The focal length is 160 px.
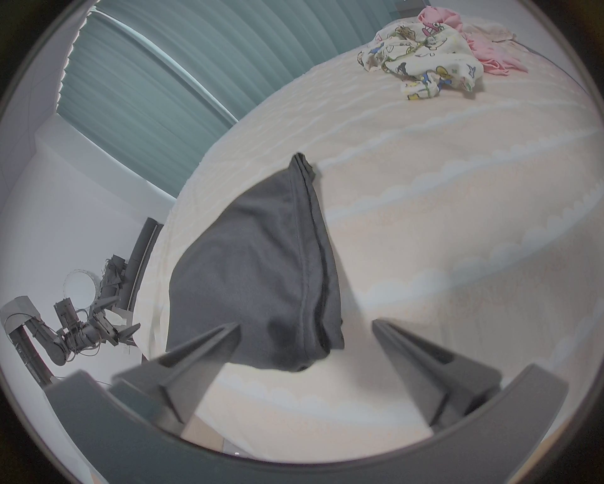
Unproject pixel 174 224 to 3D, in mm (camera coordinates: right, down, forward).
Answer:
(-543, -77, 586)

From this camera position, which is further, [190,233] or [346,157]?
[190,233]

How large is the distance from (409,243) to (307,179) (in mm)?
121

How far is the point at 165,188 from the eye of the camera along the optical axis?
1.83 meters

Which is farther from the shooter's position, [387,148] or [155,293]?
[155,293]

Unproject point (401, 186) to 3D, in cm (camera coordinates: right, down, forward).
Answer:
(8.4, -4.7, 12.0)

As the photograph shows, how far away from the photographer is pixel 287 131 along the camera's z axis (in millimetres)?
311

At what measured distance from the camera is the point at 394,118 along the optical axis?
6.10 inches

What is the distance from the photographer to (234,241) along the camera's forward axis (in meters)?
0.20

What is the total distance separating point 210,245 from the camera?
0.734ft

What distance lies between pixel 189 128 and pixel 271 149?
66.99 inches

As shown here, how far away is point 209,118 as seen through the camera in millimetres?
1183

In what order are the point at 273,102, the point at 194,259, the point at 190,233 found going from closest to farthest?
the point at 194,259 → the point at 190,233 → the point at 273,102

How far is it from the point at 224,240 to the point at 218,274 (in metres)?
0.05

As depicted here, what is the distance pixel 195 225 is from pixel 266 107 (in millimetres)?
673

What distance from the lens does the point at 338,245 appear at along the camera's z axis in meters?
0.13

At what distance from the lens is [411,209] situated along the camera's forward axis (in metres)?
0.11

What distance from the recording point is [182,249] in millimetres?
366

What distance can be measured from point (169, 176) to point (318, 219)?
247.4 cm

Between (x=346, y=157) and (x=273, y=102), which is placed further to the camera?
(x=273, y=102)

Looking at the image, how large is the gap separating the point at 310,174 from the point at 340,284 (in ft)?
0.42

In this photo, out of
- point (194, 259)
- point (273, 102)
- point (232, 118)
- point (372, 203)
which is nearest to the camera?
point (372, 203)

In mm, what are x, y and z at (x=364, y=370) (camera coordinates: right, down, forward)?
(39, 79, 82)
